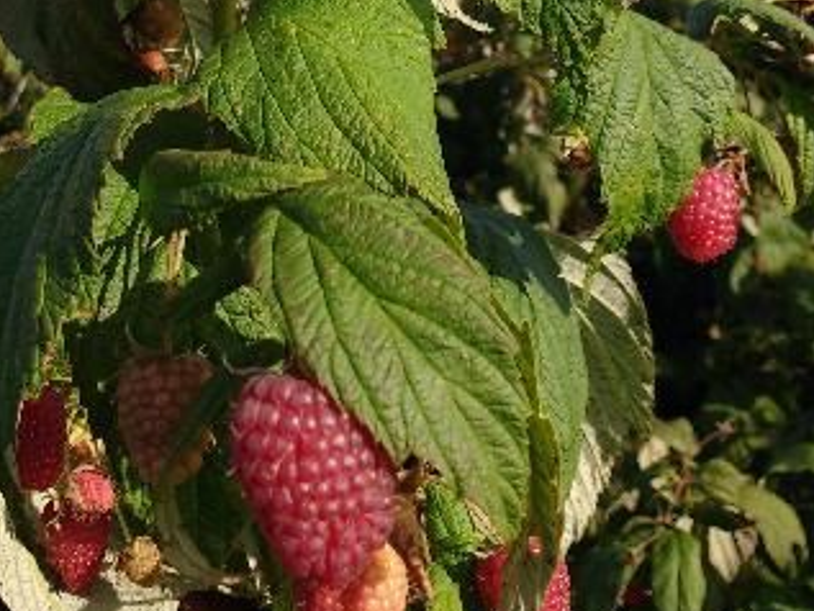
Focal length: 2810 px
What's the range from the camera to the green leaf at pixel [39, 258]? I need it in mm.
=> The camera is 375 millimetres from the green leaf at pixel [39, 258].
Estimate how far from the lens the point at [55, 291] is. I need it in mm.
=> 371 millimetres, roughly.
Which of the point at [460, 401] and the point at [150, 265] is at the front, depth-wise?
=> The point at [460, 401], I think.
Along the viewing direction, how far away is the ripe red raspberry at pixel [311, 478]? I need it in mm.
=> About 342 millimetres from the camera.
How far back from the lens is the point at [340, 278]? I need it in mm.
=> Depth: 349 millimetres.
